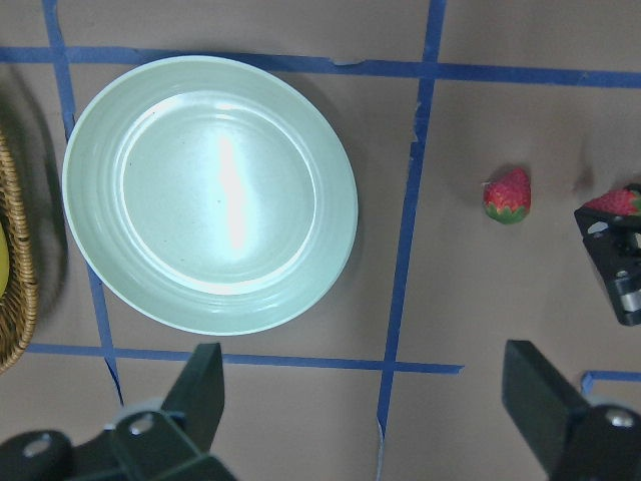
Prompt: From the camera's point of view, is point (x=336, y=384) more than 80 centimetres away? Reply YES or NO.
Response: NO

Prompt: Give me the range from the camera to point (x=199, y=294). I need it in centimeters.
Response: 35.8

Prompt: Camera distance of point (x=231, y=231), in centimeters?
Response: 34.1

